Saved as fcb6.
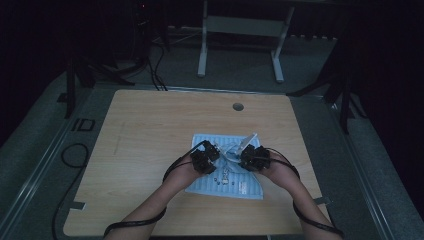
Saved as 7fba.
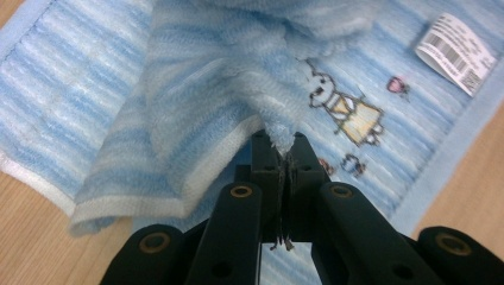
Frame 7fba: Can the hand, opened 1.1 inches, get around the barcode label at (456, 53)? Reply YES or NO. NO
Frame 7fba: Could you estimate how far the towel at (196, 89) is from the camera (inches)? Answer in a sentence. Looking through the camera, the towel at (196, 89) is about 4.6 inches away.
